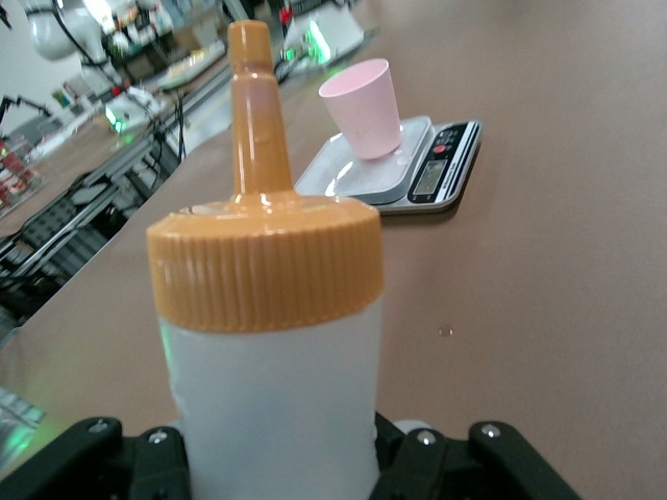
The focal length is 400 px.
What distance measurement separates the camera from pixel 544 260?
302mm

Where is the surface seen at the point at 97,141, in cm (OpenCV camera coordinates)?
(-100.8, -46.7, 168.9)

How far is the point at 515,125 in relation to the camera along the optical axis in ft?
1.461

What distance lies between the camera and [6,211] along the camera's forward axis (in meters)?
1.435

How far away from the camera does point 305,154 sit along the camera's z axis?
0.633 m

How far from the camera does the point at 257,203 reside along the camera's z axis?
0.289ft

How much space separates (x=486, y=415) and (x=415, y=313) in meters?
0.097

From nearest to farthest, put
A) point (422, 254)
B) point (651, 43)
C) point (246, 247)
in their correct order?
point (246, 247) < point (422, 254) < point (651, 43)

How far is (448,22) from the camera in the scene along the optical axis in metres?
0.814

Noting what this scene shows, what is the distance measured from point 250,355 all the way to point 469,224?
1.054 feet

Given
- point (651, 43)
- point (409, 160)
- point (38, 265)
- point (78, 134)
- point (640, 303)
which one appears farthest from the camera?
point (78, 134)

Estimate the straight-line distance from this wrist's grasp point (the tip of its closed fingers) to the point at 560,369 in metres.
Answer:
0.166

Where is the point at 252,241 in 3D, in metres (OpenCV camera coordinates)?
(-0.015, -0.002, 0.073)

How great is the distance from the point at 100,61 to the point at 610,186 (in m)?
1.695

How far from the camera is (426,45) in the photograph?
0.765 meters

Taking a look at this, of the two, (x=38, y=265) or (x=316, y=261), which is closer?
(x=316, y=261)

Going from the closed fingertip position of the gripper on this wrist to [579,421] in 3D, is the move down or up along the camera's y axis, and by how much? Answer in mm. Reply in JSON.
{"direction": "down", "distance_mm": 33}

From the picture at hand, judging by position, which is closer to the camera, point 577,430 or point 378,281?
point 378,281

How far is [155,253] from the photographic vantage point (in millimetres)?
81

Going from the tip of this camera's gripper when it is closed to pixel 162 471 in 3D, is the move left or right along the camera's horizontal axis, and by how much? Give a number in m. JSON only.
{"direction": "left", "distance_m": 0.030}

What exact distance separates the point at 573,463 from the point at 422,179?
10.84 inches

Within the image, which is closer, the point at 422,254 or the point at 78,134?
the point at 422,254

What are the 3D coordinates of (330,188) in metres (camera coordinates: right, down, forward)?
(-0.006, -0.070, 0.447)

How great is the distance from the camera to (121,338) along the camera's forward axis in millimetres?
482

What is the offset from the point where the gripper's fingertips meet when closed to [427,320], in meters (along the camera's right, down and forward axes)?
(0.081, -0.007, 0.146)

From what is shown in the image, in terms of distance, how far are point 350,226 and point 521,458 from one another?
0.068 m

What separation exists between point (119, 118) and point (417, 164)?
1527mm
